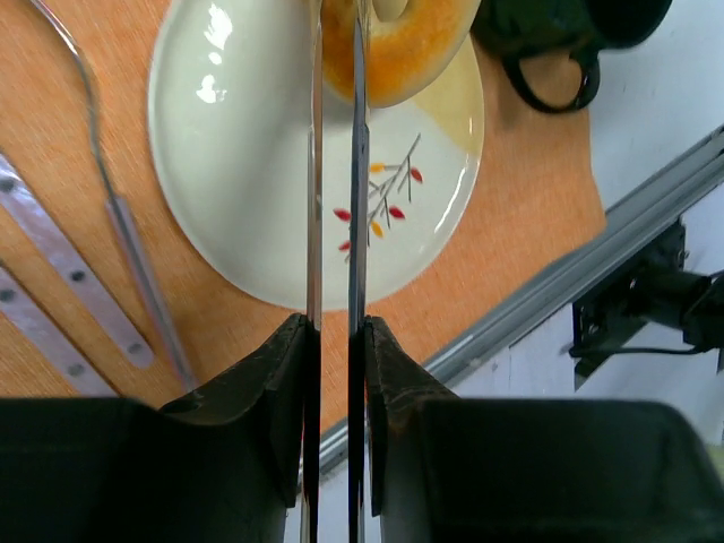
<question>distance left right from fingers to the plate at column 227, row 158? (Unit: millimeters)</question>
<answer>Roughly 59 mm to the left.</answer>
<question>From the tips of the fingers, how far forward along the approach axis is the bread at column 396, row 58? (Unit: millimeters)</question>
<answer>I'd say 114 mm.</answer>
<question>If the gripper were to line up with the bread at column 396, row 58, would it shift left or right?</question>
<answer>Easy: right.</answer>
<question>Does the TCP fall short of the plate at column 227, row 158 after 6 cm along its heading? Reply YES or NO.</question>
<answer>YES</answer>
